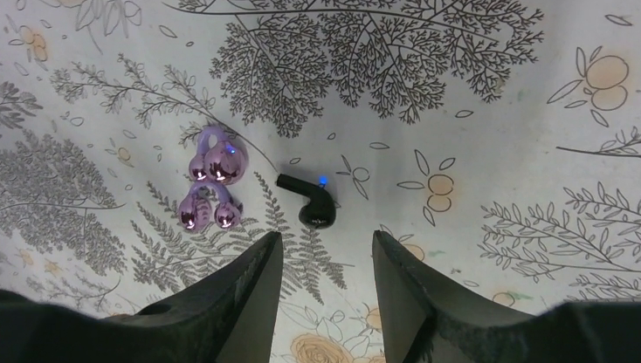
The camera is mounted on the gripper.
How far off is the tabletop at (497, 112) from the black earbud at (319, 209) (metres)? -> 0.078
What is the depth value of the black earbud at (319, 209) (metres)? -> 0.162
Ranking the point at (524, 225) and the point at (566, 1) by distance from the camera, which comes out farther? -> point at (524, 225)
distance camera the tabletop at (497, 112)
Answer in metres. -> 0.125
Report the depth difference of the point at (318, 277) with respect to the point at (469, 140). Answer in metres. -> 0.057
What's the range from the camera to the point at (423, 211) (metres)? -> 0.151
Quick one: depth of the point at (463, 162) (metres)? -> 0.136
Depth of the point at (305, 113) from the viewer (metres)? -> 0.152
